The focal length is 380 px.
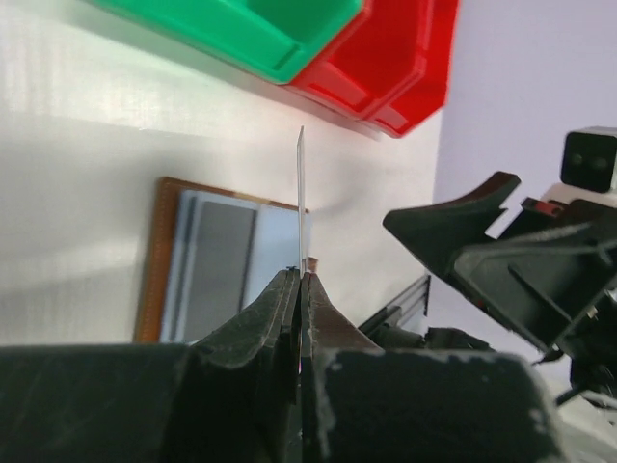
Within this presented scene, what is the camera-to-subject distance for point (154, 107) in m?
0.20

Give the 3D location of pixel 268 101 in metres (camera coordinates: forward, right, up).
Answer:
(0.274, -0.032, 0.097)

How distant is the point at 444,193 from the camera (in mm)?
778

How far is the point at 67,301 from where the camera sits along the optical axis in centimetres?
17.2

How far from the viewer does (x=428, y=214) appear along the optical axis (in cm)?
27.7

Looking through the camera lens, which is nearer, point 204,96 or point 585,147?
point 204,96

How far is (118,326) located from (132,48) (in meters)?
0.14

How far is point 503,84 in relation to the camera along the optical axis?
70.5 cm

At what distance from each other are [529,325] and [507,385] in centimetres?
21.9

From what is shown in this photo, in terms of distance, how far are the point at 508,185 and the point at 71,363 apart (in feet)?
1.05

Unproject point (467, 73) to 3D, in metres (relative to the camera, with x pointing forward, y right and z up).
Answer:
(0.733, 0.302, 0.316)

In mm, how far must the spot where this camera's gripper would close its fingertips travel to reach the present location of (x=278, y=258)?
154

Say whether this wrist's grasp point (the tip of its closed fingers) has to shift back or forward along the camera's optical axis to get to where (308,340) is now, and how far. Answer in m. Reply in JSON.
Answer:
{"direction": "back", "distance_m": 0.071}

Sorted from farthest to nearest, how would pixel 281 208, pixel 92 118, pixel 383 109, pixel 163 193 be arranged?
pixel 383 109 → pixel 281 208 → pixel 163 193 → pixel 92 118

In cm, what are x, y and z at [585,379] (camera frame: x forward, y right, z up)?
(30.8, 22.5, -11.9)

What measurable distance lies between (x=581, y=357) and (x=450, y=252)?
0.448 ft

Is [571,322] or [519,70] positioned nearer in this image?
[571,322]

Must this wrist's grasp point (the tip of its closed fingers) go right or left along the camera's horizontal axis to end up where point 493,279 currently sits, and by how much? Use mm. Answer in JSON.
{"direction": "right", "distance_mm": 103}

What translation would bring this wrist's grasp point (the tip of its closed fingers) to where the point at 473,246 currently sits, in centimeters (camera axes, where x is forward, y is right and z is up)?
(5.3, 9.2, 1.0)

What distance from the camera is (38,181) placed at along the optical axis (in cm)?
15.5

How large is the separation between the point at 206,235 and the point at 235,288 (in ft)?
0.16

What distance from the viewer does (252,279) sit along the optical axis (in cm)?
27.7

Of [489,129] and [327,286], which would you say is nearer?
[327,286]

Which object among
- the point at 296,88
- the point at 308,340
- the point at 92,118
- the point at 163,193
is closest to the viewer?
the point at 308,340

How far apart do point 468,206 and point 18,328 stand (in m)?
0.28

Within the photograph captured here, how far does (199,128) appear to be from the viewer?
0.734ft

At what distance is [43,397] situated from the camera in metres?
0.03
